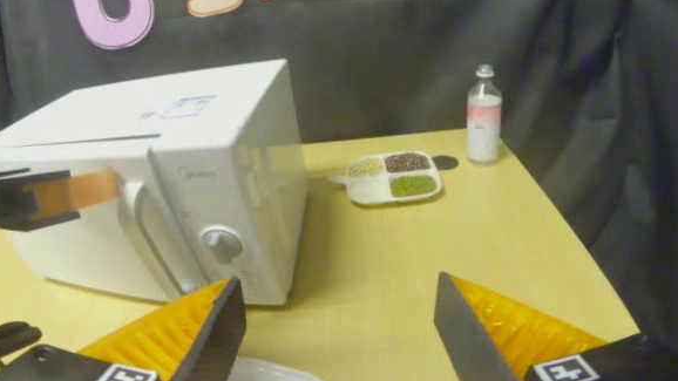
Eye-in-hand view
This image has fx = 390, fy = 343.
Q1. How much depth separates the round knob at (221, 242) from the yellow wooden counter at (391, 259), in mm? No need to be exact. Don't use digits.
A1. one hundred thirty-four millimetres

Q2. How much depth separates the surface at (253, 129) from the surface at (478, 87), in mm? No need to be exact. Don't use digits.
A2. two hundred eighteen millimetres

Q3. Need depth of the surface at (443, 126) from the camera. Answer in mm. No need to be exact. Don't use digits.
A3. seven hundred forty-three millimetres

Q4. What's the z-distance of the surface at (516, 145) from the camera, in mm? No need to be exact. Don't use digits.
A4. seven hundred fifty-seven millimetres

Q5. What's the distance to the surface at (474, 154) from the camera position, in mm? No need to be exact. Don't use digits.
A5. six hundred twenty-three millimetres

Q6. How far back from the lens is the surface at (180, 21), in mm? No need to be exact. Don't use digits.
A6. six hundred thirty-four millimetres

